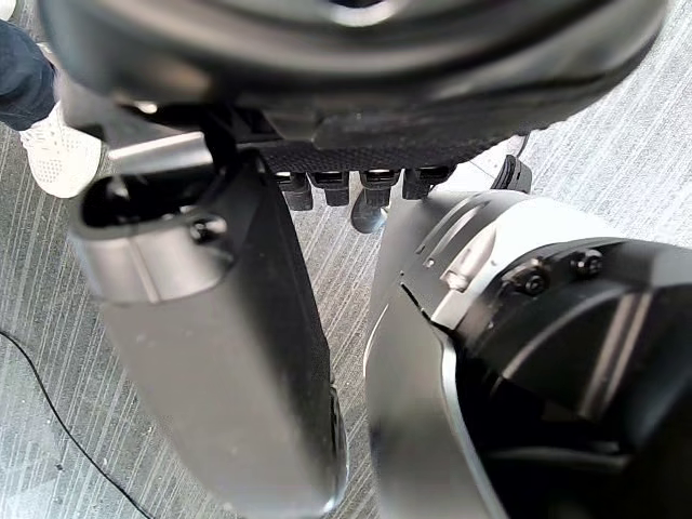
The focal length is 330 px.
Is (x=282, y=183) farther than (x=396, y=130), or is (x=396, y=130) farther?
(x=282, y=183)

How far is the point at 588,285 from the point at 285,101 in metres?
0.090

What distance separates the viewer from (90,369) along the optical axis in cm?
76.1

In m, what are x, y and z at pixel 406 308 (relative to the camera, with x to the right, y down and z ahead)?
(0.022, 0.019, 0.133)

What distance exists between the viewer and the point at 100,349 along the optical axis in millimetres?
746

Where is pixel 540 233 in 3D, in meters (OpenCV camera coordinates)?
(0.073, -0.011, 0.127)

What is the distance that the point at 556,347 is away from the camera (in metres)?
0.085

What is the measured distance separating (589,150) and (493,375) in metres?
0.625

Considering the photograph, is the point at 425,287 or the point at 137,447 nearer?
the point at 425,287

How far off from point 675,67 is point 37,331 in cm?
136.1

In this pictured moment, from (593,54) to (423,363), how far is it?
83mm

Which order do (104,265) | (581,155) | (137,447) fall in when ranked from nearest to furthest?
(104,265) → (581,155) → (137,447)

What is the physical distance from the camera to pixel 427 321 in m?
0.112

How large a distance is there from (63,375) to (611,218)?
121.4cm

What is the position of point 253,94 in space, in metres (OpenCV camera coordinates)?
(-0.014, -0.025, 0.048)

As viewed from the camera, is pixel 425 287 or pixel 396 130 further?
pixel 425 287

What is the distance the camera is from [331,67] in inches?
1.76

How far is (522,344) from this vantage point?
8.9cm

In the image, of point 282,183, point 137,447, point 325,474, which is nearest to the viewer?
point 325,474

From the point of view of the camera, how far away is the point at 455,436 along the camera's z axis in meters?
0.080

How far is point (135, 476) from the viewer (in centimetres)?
82.2

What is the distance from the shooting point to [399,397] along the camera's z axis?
0.352 ft

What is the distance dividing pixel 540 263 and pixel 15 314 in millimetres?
1065
